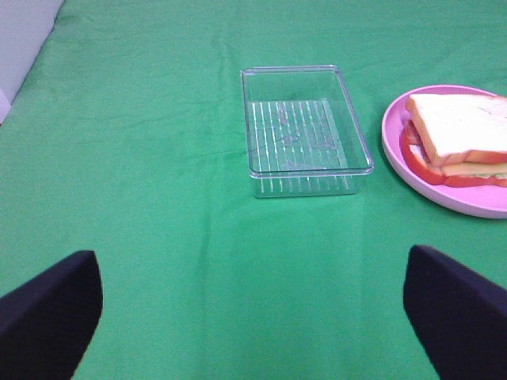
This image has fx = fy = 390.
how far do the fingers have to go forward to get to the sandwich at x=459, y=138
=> Around 322 millimetres forward.
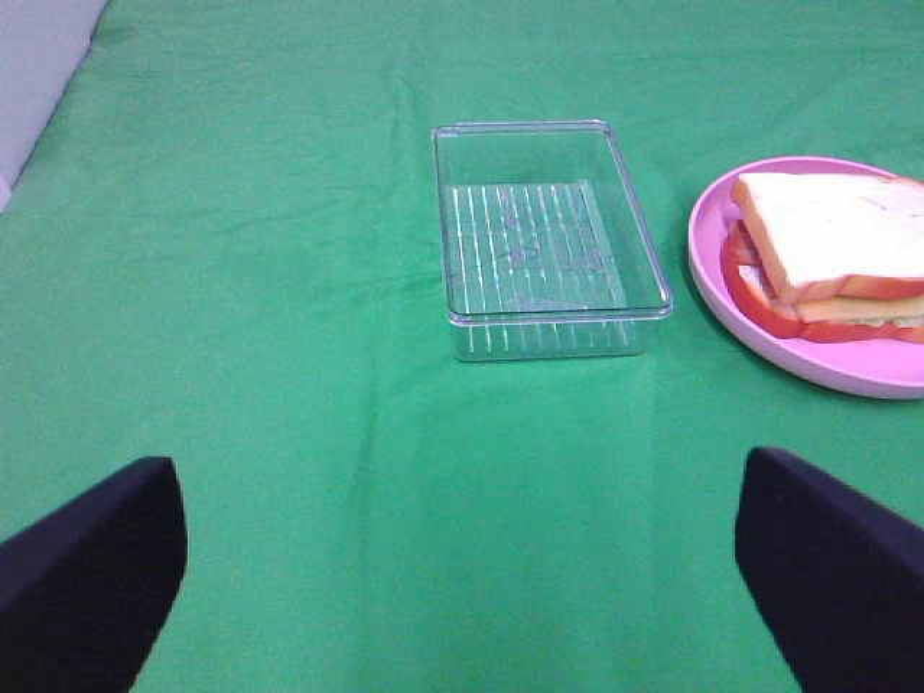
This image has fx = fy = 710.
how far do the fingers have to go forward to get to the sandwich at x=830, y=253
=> Around 324 millimetres forward.
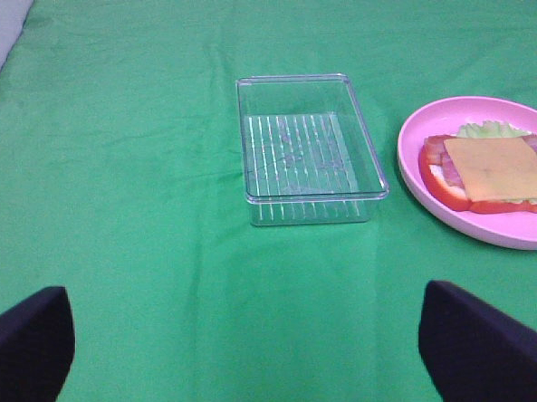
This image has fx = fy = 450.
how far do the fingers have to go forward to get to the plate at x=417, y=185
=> Around 317 millimetres forward.
